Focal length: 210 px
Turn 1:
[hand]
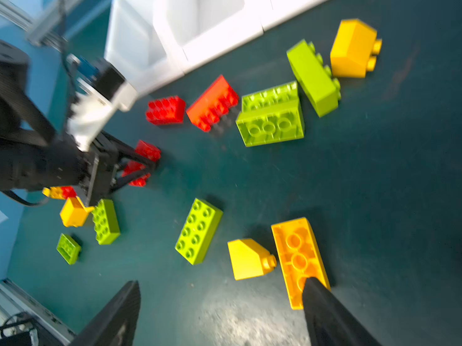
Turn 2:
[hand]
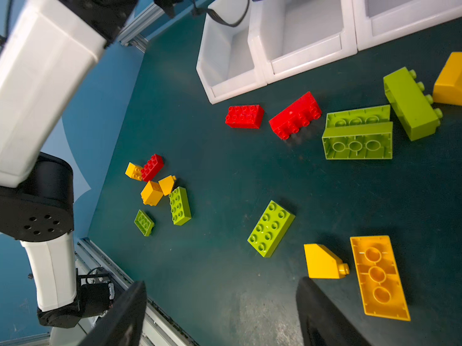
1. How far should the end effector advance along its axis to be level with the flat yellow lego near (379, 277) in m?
~0.075 m
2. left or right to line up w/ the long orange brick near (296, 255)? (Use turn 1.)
right
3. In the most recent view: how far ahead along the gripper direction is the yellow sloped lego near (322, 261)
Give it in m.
~0.097 m
